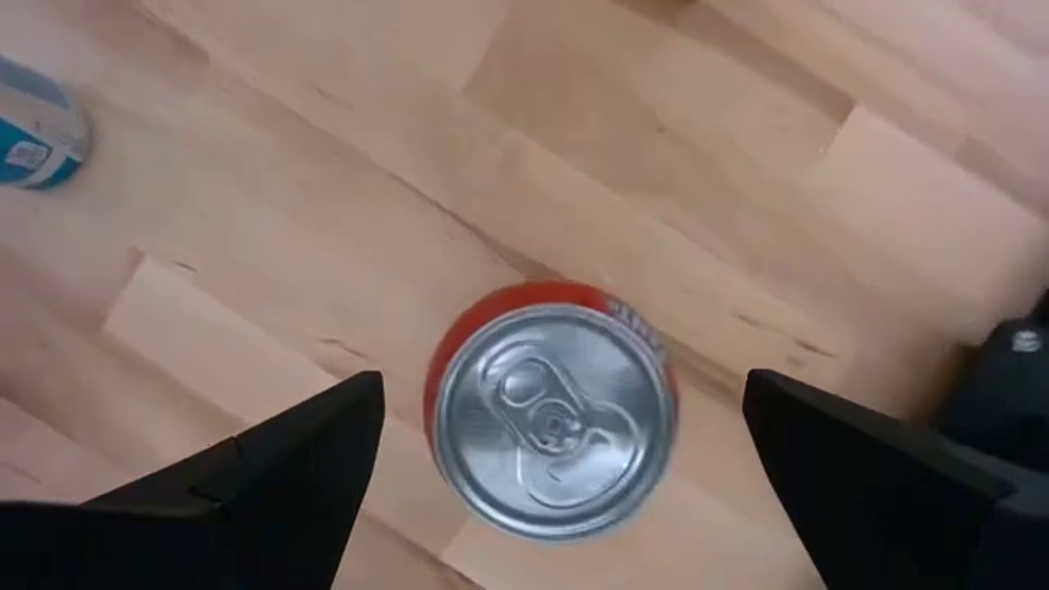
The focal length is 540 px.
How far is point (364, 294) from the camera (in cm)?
24.2
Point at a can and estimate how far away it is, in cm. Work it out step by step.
Position in the image: (45, 131)
Endpoints: (45, 76), (45, 189)
Size in the image = 189 − 76 = 113 px
True size ≈ 4.8 cm
Depth = focal length × true size / size in the image = 540 × 4.8 / 113 = 22.9 cm
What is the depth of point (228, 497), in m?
0.060
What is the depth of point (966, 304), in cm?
23.2
